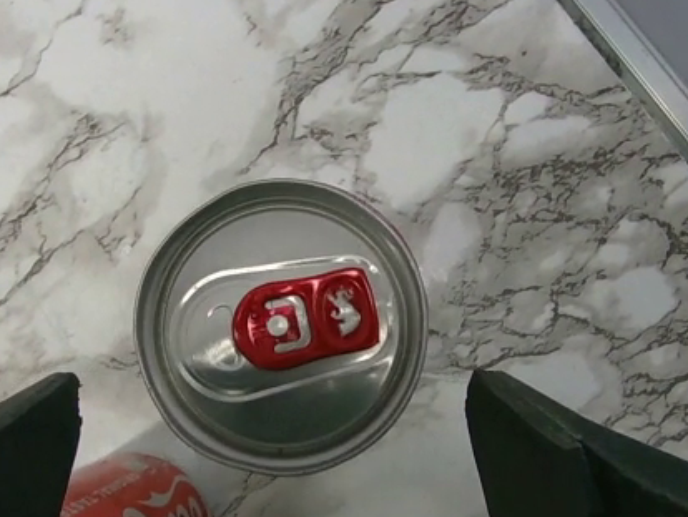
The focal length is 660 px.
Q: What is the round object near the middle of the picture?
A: A drink can
Q: Is the red-tabbed can at column 281, row 321 nearer the camera than the spot at column 437, row 88 is? Answer yes or no.
A: Yes.
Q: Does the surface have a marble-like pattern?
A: Yes, it does
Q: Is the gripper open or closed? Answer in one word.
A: Open
